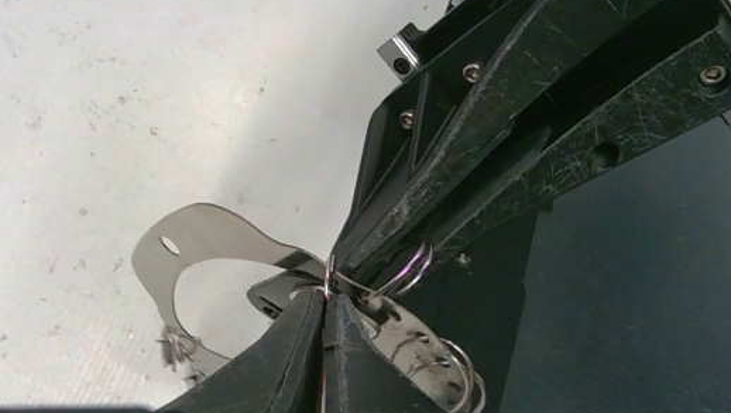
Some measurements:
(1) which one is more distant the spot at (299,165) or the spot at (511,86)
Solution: The spot at (299,165)
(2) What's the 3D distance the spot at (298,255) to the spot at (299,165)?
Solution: 11.9 inches
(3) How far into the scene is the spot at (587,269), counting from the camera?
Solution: 19.8 inches
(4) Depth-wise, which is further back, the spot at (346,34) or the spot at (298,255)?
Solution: The spot at (346,34)
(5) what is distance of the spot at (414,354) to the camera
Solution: 6.4 inches
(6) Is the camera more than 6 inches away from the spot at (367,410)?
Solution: No
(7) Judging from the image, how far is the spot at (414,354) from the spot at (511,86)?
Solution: 3.0 inches
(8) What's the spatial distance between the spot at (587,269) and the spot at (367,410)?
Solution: 18.2 inches
